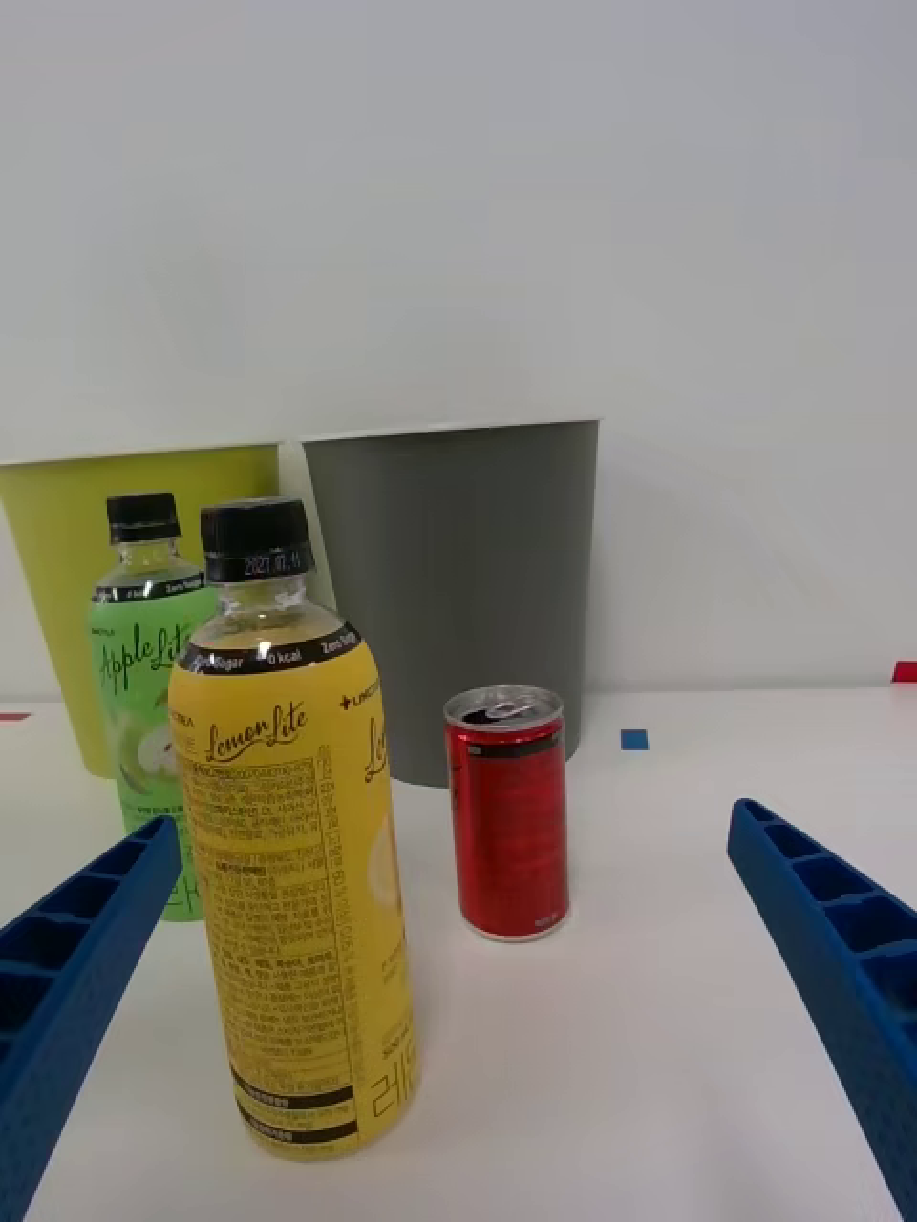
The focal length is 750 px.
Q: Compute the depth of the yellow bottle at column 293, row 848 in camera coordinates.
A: That's 21.0 centimeters.
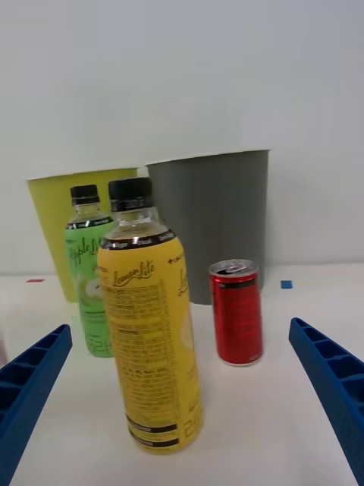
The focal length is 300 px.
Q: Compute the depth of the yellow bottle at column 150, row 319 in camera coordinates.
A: That's 19.8 centimeters.
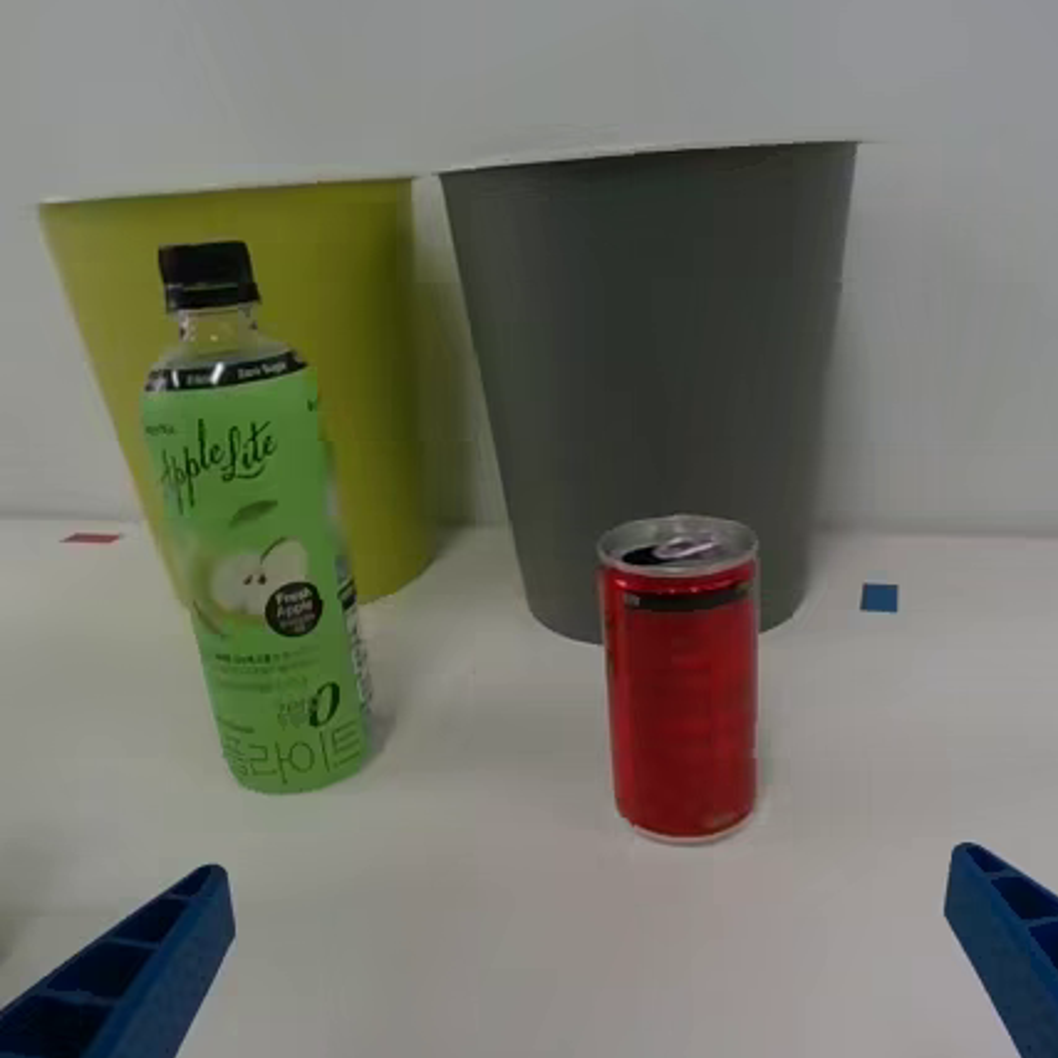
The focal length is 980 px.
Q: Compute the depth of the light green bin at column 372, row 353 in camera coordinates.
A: That's 52.5 centimeters.
